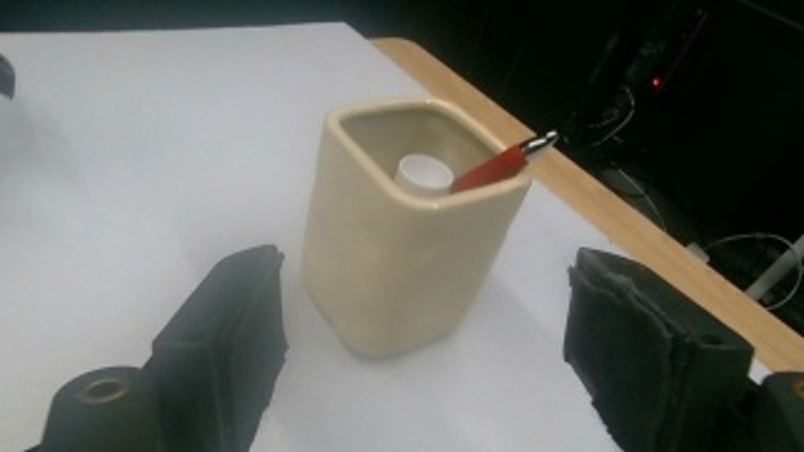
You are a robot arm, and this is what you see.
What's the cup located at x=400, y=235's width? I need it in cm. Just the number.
9.3
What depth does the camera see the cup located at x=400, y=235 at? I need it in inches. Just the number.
8.9
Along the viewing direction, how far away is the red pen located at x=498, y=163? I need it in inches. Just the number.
9.8
